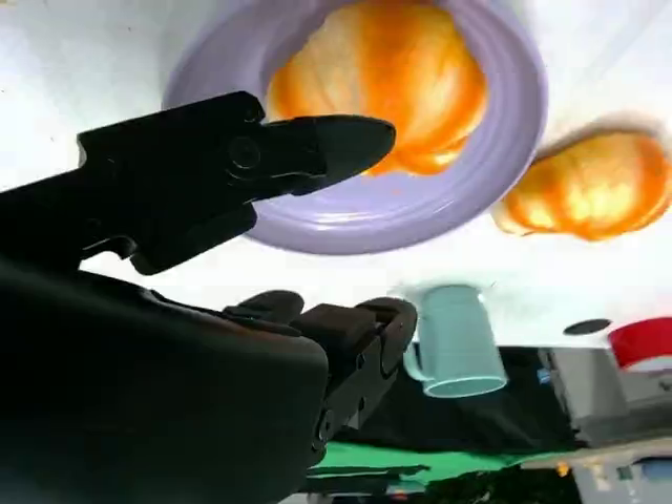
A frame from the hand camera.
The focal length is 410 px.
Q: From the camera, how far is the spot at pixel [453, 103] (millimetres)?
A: 169 millimetres
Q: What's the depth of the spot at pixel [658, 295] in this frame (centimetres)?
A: 46.1 centimetres
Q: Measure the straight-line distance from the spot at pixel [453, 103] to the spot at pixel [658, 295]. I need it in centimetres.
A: 44.4 centimetres
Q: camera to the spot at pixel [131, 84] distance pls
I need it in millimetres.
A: 200 millimetres
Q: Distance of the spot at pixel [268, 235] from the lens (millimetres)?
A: 280 millimetres
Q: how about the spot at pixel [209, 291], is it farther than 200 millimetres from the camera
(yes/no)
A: yes
